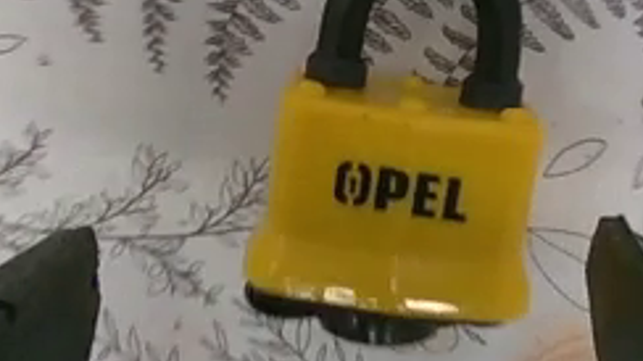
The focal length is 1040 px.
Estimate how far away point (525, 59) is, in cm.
18.6
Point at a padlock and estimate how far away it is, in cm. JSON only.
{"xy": [391, 238], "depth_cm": 16.9}
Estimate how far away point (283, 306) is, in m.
0.180
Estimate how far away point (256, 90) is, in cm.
19.3
